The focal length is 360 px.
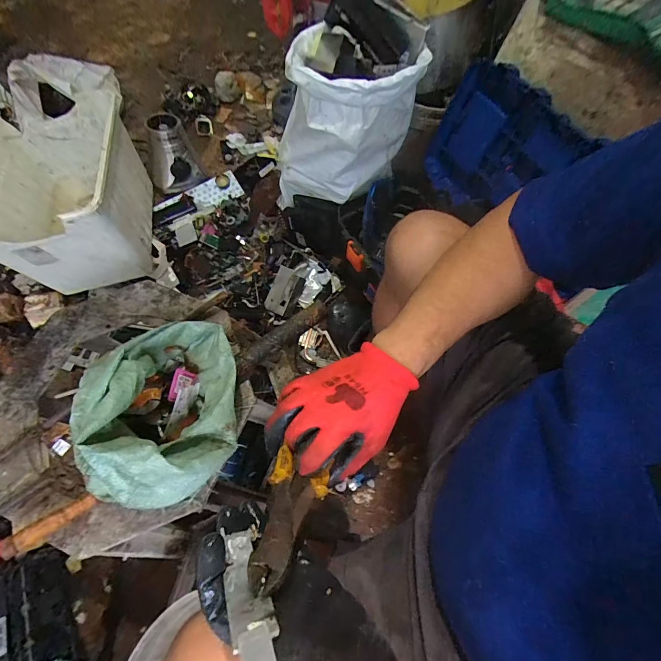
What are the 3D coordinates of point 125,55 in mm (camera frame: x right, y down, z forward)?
(-804, -1075, 1390)

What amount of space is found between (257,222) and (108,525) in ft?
2.69

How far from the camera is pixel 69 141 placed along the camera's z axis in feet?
3.13

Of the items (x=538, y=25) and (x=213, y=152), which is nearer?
(x=538, y=25)

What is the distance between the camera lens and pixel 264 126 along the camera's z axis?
4.095 feet

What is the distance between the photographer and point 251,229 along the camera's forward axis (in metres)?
1.06

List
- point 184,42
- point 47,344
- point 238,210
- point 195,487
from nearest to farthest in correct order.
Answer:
point 195,487, point 47,344, point 238,210, point 184,42

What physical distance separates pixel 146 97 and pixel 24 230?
0.69 m

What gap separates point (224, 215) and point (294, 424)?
881mm

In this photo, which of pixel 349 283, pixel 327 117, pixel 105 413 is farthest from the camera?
pixel 349 283

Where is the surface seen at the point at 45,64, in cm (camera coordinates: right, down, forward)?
(-84.9, -79.1, 105.7)

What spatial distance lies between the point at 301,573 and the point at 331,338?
2.216 feet

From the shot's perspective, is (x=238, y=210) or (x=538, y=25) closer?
(x=538, y=25)

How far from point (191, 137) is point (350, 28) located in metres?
0.69

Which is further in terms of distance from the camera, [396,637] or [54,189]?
[54,189]

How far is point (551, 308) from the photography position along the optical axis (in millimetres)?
406

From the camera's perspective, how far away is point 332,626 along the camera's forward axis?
0.810ft

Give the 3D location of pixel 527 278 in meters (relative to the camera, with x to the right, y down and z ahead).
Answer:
(0.212, -0.056, 0.383)

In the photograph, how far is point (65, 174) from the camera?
1012 mm

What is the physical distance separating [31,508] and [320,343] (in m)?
0.62

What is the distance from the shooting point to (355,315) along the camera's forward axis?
0.93 meters

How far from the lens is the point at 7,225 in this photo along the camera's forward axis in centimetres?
83.7

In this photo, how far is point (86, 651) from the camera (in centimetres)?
71.4
